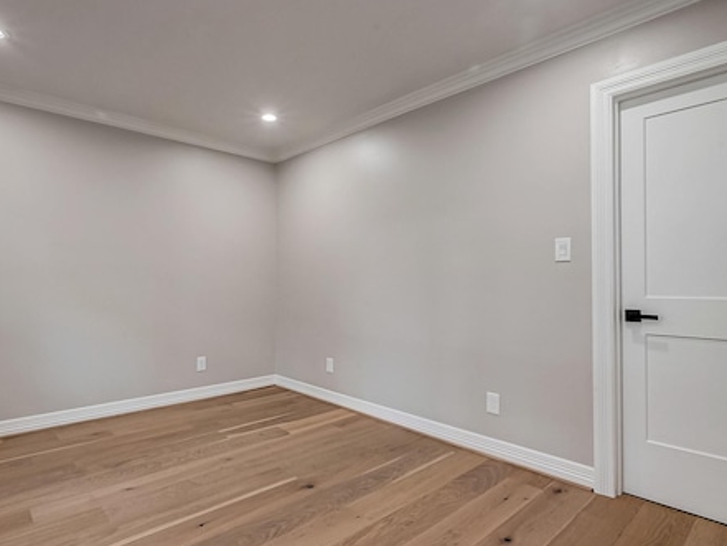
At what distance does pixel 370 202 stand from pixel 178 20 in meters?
1.84

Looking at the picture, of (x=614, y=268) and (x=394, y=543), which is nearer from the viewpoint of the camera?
(x=394, y=543)

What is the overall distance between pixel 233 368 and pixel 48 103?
262cm

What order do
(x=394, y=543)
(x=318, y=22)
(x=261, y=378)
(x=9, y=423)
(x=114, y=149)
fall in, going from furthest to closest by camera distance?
(x=261, y=378) → (x=114, y=149) → (x=9, y=423) → (x=318, y=22) → (x=394, y=543)

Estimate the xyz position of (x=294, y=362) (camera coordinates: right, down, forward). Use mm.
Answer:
(-704, 883, 4177)

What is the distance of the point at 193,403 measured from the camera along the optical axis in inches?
142

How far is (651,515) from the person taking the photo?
2.11 m

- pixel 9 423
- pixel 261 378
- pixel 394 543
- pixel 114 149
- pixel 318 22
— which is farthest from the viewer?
pixel 261 378

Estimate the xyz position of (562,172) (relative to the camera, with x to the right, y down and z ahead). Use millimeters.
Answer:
(1058, -541, 2501)

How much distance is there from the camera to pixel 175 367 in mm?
3588

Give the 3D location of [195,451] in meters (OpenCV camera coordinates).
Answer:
(-1.07, 1.13, 2.58)

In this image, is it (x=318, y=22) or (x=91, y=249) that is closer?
(x=318, y=22)

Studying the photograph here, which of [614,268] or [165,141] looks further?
[165,141]

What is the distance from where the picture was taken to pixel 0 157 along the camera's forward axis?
2.71 metres

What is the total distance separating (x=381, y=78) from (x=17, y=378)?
3239 mm

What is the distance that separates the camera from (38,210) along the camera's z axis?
9.39 feet

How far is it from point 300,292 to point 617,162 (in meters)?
2.69

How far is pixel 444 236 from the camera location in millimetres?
3011

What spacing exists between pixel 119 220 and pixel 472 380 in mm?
2902

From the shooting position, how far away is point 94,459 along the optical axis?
94.3 inches

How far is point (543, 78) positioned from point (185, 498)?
295 cm

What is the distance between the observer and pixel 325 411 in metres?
3.52

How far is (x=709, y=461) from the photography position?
210 centimetres
